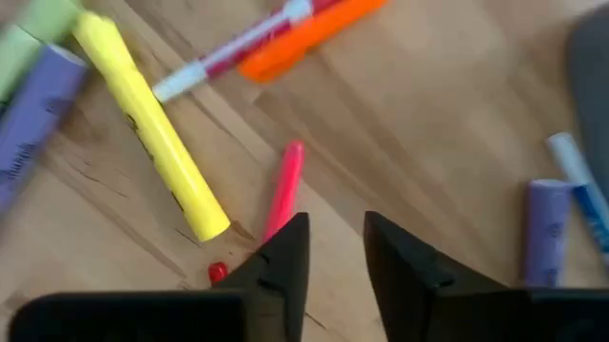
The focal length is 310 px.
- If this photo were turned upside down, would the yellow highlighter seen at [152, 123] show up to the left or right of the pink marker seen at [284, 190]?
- Right.
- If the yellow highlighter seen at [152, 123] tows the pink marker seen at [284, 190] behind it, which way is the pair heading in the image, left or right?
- Left.
